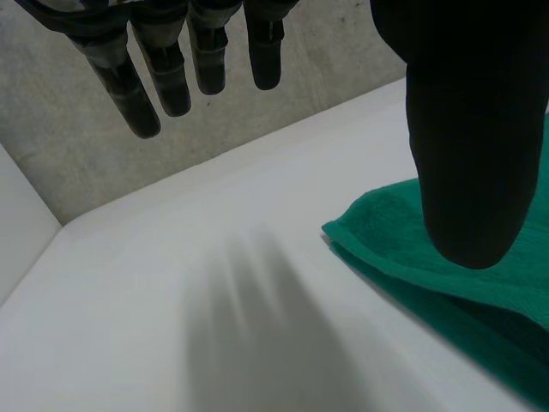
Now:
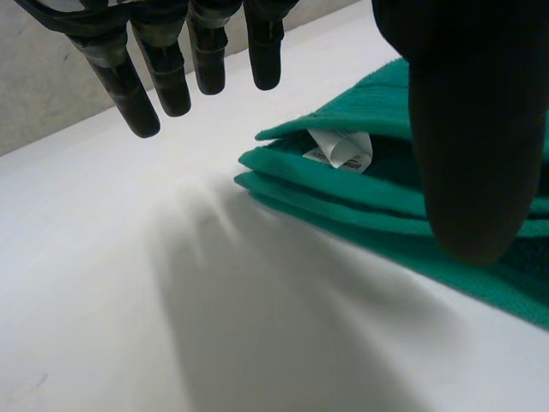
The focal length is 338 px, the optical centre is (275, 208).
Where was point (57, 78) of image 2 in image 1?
[199, 121]
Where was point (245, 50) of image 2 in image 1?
[362, 96]
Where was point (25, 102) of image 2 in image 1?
[171, 141]
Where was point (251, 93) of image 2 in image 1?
[379, 136]
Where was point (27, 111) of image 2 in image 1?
[171, 148]
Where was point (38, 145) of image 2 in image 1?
[177, 178]
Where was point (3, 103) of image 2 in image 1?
[155, 142]
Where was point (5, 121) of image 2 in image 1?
[154, 157]
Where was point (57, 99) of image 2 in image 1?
[196, 139]
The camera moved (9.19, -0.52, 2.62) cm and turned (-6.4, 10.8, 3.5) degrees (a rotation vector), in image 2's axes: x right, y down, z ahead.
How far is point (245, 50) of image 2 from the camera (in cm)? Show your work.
Match in image 1: (362, 96)
Lens distortion: small
Without the rotation = (362, 96) rotated by (6.4, -10.8, -3.5) degrees = (291, 53)
Disparity in x = 291 - 245 = 46 px
Pixels from centre = 291 - 275 = 16 px
Depth = (focal length · move right - pixels from centre · move ahead) / disparity = (338 · 9.19 - 16 · 2.62) / 46 = (3106.22 - 41.92) / 46 = 3064.3 / 46 = 66.6 cm
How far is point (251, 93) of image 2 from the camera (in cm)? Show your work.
Match in image 1: (379, 136)
Lens distortion: small
Without the rotation = (379, 136) rotated by (6.4, -10.8, -3.5) degrees = (309, 95)
Disparity in x = 309 - 251 = 58 px
Pixels from centre = 309 - 275 = 34 px
Depth = (focal length · move right - pixels from centre · move ahead) / disparity = (338 · 9.19 - 34 · 2.62) / 58 = (3106.22 - 89.08) / 58 = 3017.14 / 58 = 52.0 cm
